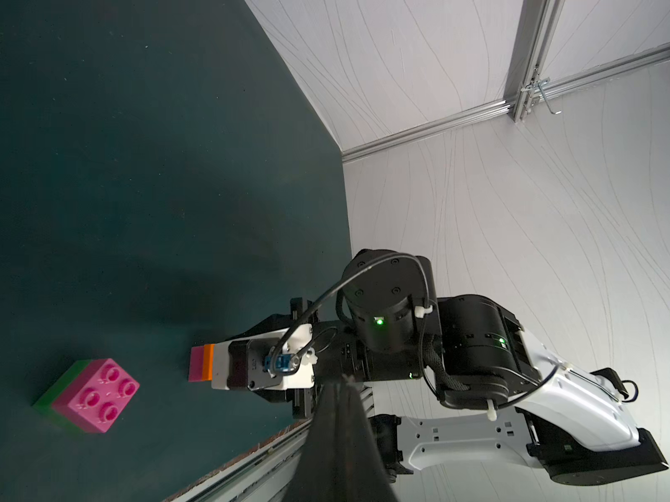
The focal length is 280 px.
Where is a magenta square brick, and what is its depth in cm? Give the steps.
Pixel: (93, 401)
Edges: (75, 378), (119, 414)
Size in pixels = sqrt((119 - 75)^2 + (414 - 378)^2) = 57 px
Physical size ≈ 3.5 cm
Depth = focal length * physical size / size in pixels = 280 * 3.5 / 57 = 17.2 cm
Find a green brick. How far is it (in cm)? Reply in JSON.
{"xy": [48, 398], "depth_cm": 18.0}
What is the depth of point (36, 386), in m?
0.184
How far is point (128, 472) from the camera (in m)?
0.224
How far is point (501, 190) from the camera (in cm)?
82.8
